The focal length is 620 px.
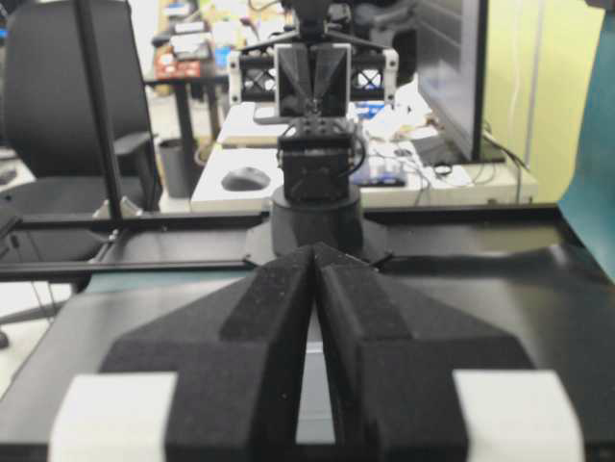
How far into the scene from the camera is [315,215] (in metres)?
0.70

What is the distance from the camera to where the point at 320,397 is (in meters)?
0.54

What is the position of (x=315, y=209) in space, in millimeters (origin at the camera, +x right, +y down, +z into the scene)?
(13, -34, 697)

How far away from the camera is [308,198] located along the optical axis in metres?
0.70

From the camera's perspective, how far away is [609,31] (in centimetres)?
73.8

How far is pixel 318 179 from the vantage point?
69.0 centimetres

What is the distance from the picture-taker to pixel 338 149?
67.8 centimetres

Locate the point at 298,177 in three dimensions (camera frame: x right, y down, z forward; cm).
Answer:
(-0.6, -6.9, 69.1)

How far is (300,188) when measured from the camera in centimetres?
69.7

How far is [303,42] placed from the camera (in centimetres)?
55.4

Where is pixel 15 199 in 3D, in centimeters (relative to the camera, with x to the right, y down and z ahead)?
(-74.0, -10.3, 160.4)

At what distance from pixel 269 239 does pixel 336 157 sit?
0.579 feet

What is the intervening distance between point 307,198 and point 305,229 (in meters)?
0.04

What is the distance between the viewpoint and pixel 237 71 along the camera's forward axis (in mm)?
564
